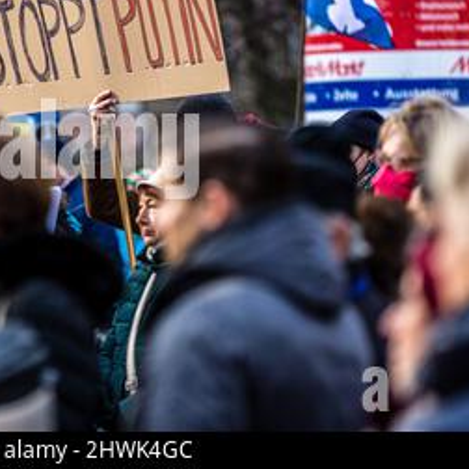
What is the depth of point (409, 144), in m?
12.176
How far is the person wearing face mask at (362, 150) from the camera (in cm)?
1457.8
